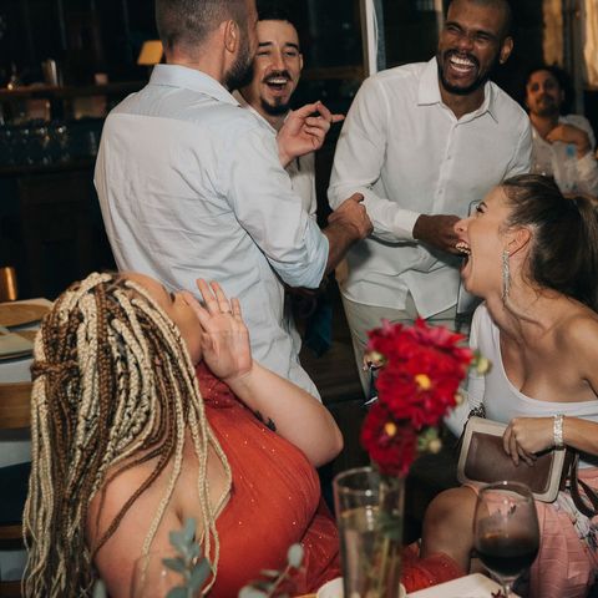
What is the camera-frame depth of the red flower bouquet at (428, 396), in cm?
120.8
